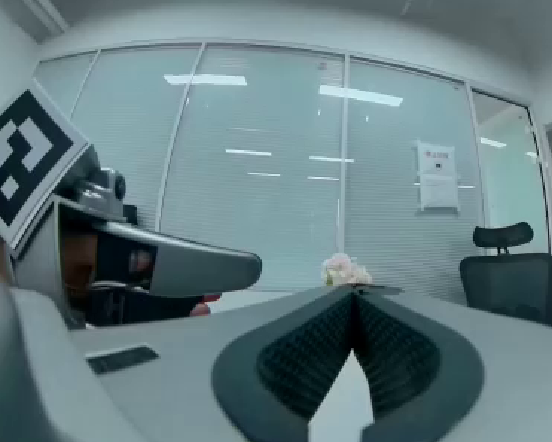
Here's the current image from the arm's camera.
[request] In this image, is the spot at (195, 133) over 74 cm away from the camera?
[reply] Yes
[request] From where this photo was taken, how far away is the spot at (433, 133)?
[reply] That's 125.3 cm.
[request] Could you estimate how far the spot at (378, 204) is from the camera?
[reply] It's roughly 130.1 cm from the lens.
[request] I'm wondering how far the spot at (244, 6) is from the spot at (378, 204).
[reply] Straight line: 199.4 cm.
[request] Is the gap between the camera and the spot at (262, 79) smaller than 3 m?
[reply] Yes
